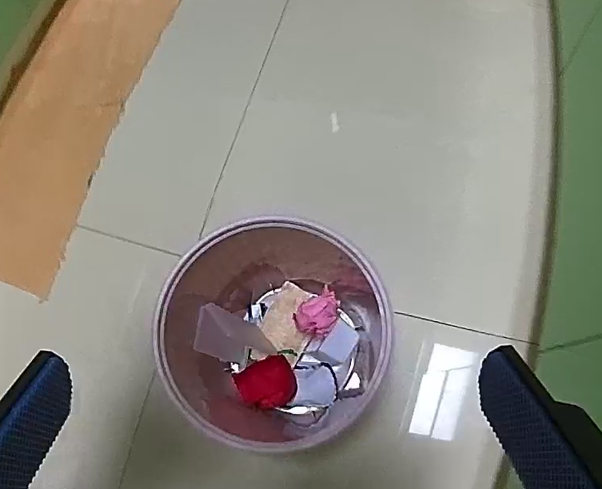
**For this image, determine the depth of the spot at (499, 388). I need it in cm. No need to be exact.**
Roughly 10 centimetres

**the spot at (121, 16) further than 34 centimetres from cam
(yes/no)**
Yes

**Estimate the camera's range to the spot at (183, 192). I need it in cm. No need to be exact.**
Roughly 68 centimetres

**Now determine: the spot at (541, 268) or the spot at (571, 398), which is farther from the camera?**
The spot at (541, 268)

